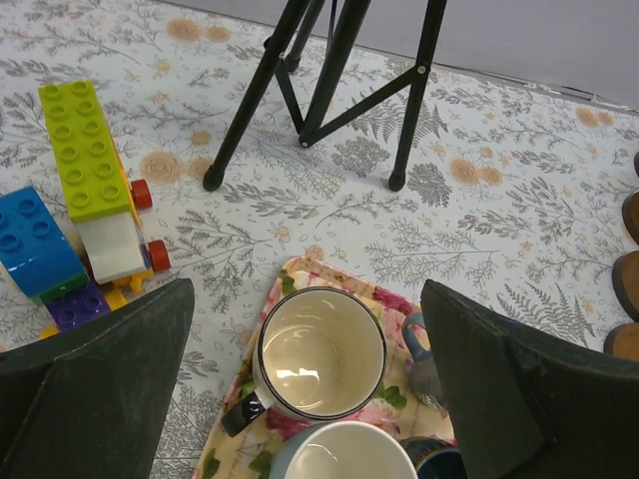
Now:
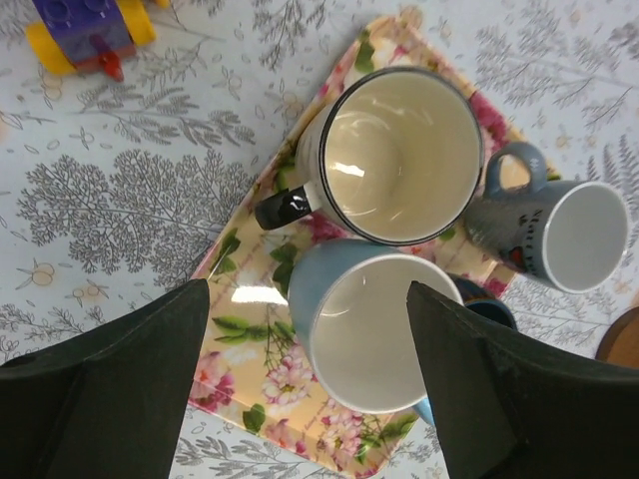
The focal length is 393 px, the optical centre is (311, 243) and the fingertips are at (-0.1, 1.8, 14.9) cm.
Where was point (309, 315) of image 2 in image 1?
out of view
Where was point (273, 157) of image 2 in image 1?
[234, 377]
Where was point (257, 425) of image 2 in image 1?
out of view
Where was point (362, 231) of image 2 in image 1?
[309, 413]
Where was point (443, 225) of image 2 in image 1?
[372, 390]
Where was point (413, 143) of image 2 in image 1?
[340, 336]
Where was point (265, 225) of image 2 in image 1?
[231, 433]
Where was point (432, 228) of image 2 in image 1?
[365, 395]
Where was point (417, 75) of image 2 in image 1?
[314, 291]
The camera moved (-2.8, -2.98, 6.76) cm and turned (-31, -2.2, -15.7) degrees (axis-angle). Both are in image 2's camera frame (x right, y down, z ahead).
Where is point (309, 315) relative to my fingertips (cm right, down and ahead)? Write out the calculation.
Match in image 1: out of view, so can't triangulate
Depth ≈ 18.3 cm
Right of the camera = (x - centre x) * depth / focal length = (309 - 311) * 18.3 / 393 = -0.1 cm
Down from the camera = (y - centre y) * depth / focal length = (315 - 243) * 18.3 / 393 = 3.4 cm
From the fingertips = (right, down, depth) - fingertips = (-0.1, 3.4, 18.3) - (-0.1, 1.8, 14.9) = (0.0, 1.6, 3.4) cm
Would the fingertips close on that exact spot? no
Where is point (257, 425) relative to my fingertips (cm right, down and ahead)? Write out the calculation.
Match in image 1: out of view, so can't triangulate
Depth ≈ 28.8 cm
Right of the camera ≈ -4.0 cm
Down from the camera ≈ 13.5 cm
From the fingertips = (right, down, depth) - fingertips = (-4.0, 13.5, 28.8) - (-0.1, 1.8, 14.9) = (-3.9, 11.7, 13.9) cm
Would the fingertips close on that exact spot? no
